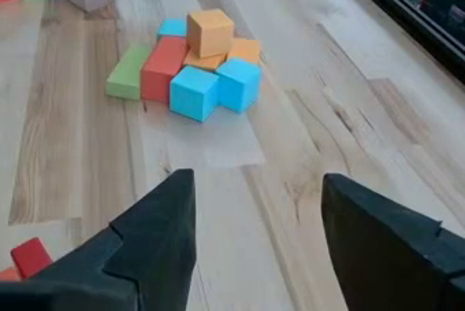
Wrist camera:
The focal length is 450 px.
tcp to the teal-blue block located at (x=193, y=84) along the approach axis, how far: 236 millimetres
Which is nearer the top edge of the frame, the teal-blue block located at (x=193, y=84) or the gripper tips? the teal-blue block located at (x=193, y=84)
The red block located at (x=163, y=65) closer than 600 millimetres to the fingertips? yes
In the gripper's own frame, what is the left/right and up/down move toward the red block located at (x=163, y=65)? 58 millimetres left / 34 millimetres down
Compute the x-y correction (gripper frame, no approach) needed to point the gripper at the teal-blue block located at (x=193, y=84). 32 millimetres left / 44 millimetres down
